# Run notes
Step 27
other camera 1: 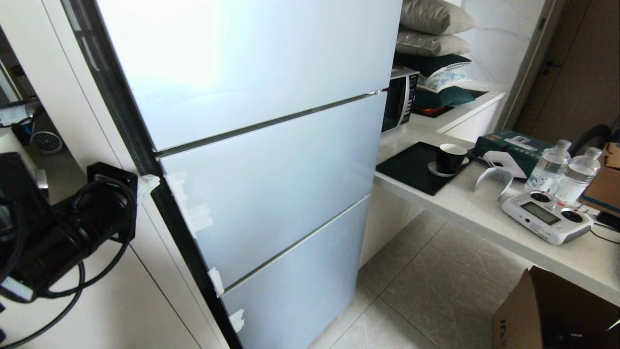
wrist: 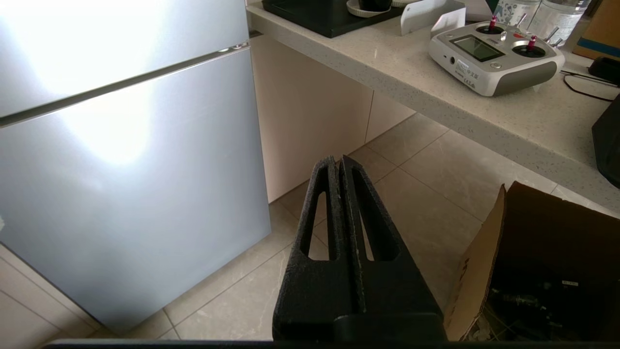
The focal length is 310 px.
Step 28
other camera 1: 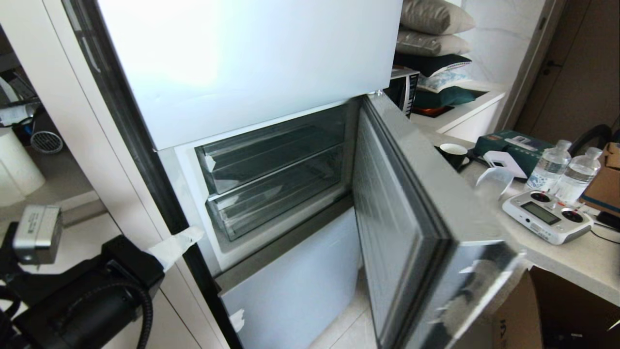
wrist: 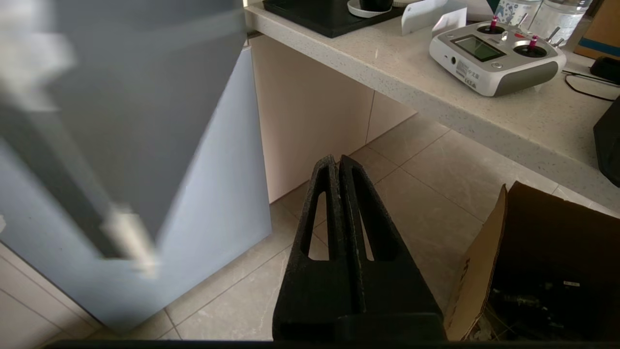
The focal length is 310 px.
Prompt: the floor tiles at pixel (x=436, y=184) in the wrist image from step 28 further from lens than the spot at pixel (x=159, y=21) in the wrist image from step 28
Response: Yes.

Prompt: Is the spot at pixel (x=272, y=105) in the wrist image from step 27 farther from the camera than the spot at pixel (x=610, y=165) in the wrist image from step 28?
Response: Yes.

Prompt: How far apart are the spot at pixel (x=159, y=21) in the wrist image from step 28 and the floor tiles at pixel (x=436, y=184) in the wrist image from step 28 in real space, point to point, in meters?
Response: 1.317

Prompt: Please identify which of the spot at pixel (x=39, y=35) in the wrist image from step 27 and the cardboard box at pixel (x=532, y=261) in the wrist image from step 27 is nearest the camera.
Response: spot at pixel (x=39, y=35) in the wrist image from step 27

